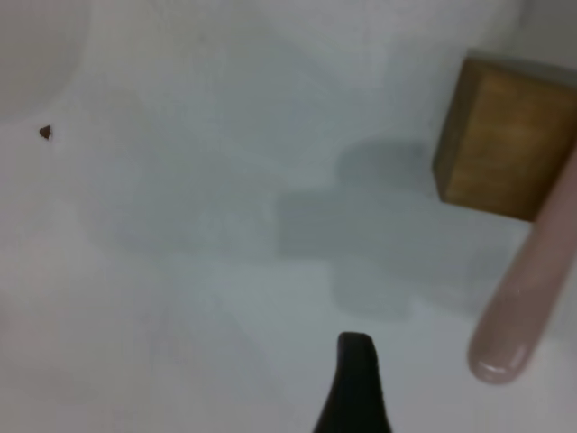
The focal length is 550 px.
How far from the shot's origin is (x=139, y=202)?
0.188 metres

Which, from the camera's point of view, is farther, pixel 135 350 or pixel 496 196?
pixel 135 350

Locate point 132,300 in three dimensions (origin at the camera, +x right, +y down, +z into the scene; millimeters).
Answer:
(-56, 30, 204)

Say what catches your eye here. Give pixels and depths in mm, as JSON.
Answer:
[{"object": "pink spoon", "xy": [527, 308], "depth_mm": 123}]

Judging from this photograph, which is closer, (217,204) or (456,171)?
(456,171)

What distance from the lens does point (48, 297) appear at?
0.209m

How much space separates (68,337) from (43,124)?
0.275 feet

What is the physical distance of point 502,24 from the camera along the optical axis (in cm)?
15.0

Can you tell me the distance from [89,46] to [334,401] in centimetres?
13.3

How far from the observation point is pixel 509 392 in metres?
0.191

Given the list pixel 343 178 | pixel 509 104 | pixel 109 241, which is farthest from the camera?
pixel 109 241

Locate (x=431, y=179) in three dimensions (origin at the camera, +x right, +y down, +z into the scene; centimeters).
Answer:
(4.5, -1.3, 16.8)

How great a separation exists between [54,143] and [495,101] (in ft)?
0.453

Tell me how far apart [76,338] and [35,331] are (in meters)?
0.017

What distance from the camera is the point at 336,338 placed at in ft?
0.639

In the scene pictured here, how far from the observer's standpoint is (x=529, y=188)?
131 mm

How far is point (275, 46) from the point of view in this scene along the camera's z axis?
16.2cm

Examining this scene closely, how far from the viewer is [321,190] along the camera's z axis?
176 mm
